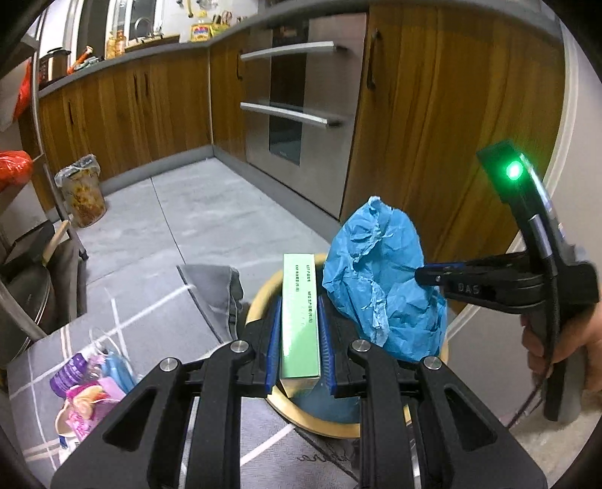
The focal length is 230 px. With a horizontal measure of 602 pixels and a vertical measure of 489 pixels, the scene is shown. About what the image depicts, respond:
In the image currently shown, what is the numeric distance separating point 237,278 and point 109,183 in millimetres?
1173

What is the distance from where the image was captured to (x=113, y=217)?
845 mm

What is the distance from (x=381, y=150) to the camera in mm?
475

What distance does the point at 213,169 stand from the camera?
1.242 m

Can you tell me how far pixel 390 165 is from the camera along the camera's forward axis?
18.65 inches

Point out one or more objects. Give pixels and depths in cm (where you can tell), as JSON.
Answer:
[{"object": "grey mat", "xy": [158, 312], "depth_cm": 28.4}, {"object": "wooden cabinets", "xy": [433, 113], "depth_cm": 33.8}, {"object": "blue paper", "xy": [380, 278]}]

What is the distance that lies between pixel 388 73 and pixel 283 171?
53.0 centimetres

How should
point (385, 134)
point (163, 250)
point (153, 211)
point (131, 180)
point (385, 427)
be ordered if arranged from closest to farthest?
point (385, 427), point (385, 134), point (163, 250), point (153, 211), point (131, 180)

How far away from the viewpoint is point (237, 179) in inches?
44.47

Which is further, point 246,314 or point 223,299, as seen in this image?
point 246,314

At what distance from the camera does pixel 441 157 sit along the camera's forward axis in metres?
0.369

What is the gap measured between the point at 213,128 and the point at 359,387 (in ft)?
4.863

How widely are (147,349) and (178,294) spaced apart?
0.326 feet

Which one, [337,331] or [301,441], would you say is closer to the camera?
[337,331]

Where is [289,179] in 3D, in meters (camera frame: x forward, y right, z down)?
(0.815, -0.034, -0.244)

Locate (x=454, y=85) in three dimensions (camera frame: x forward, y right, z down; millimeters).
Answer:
(272, 285, -295)

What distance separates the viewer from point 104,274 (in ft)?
1.955

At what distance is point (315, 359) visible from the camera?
0.091 meters
